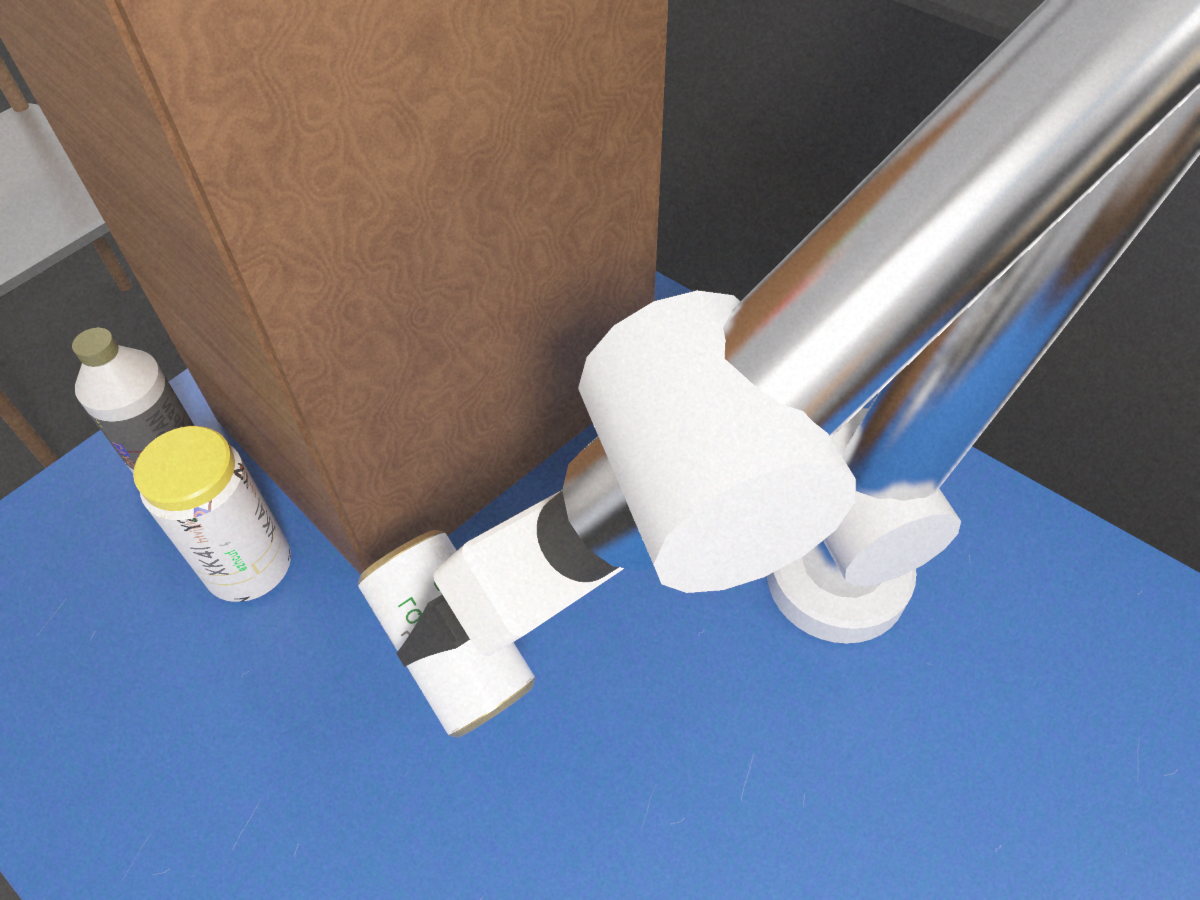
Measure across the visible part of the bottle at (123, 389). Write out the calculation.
Physical span ~ 6.4 cm
Endpoints: (90, 415), (157, 365)
Apparent span = sqrt((157 - 90)**2 + (415 - 365)**2) = 84 px
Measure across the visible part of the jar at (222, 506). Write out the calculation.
Physical span ~ 7.0 cm
Endpoints: (174, 543), (254, 483)
Apparent span = sqrt((254 - 174)**2 + (543 - 483)**2) = 100 px
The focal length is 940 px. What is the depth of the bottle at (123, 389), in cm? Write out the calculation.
Depth = focal length * physical span / apparent span = 940 * 6.4 / 84 = 71.6 cm
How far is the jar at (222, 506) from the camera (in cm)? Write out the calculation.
Depth = focal length * physical span / apparent span = 940 * 7.0 / 100 = 65.8 cm
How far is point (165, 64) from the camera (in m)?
0.397
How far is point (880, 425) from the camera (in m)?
0.595
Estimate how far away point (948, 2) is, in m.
2.775
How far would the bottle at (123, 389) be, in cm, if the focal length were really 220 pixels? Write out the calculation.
Depth = focal length * physical span / apparent span = 220 * 6.4 / 84 = 16.8 cm
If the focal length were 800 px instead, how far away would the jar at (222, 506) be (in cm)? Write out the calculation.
Depth = focal length * physical span / apparent span = 800 * 7.0 / 100 = 56.0 cm
